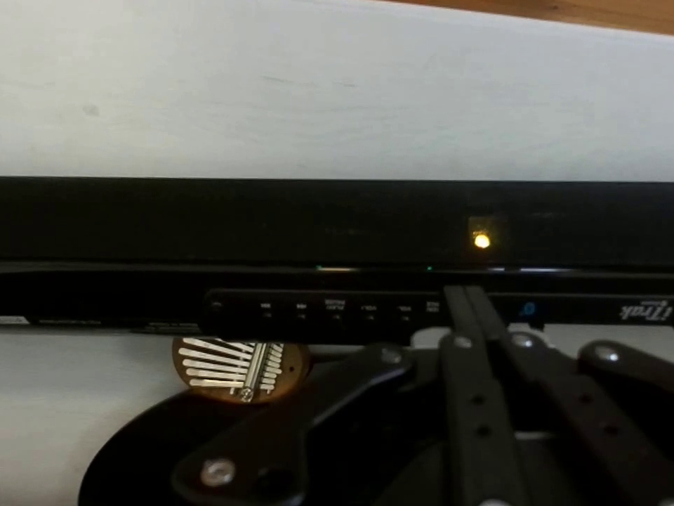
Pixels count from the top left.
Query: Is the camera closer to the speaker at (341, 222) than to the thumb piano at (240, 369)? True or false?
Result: True
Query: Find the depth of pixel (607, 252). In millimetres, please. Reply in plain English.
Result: 187 millimeters.
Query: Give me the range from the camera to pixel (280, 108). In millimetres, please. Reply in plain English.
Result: Pixel (280, 108) sits about 268 millimeters away.
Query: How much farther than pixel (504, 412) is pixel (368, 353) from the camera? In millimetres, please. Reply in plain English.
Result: It's 29 millimeters farther away.
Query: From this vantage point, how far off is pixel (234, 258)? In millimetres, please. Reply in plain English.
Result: Pixel (234, 258) sits about 200 millimeters away.
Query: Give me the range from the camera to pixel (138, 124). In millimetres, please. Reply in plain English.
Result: 278 millimeters or so.
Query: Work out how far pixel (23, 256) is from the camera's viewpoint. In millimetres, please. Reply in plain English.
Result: 209 millimeters from the camera.
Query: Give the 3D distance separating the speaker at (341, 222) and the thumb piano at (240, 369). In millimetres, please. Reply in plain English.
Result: I get 102 millimeters.
